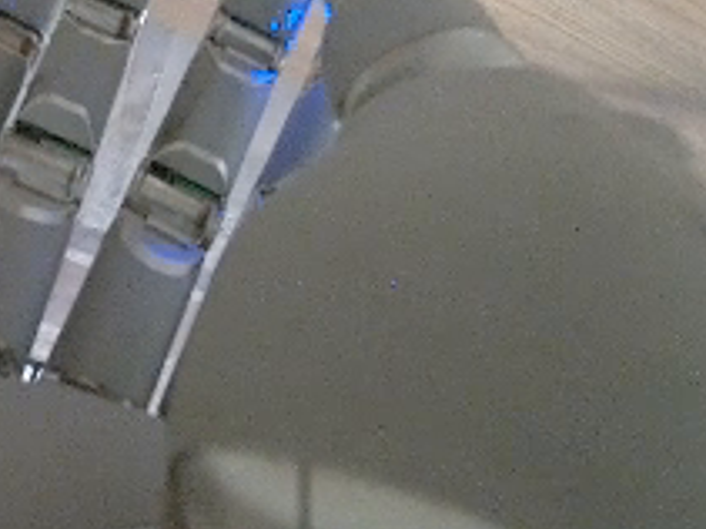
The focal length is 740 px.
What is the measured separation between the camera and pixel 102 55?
0.119 metres

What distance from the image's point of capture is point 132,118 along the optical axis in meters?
0.631

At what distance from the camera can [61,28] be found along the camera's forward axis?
0.117 metres

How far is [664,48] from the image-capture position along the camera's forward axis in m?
0.368

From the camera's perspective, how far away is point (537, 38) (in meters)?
0.400
